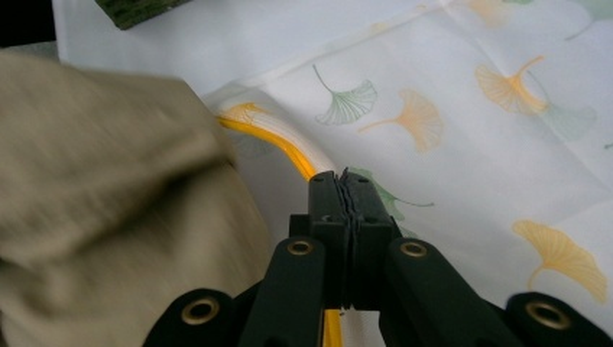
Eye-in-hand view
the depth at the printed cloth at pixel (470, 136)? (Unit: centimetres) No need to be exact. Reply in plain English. The printed cloth at pixel (470, 136) sits 23 centimetres from the camera.
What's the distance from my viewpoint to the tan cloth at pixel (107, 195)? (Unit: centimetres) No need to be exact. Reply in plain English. The tan cloth at pixel (107, 195) has a depth from the camera of 15 centimetres.
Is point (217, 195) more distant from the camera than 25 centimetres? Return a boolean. False
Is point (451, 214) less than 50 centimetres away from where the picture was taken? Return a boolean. True
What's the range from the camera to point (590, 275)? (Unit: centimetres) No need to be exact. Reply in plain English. Point (590, 275) lies at roughly 18 centimetres from the camera.
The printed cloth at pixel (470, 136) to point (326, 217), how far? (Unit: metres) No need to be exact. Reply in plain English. Taking depth into account, the printed cloth at pixel (470, 136) and point (326, 217) are 0.19 metres apart.
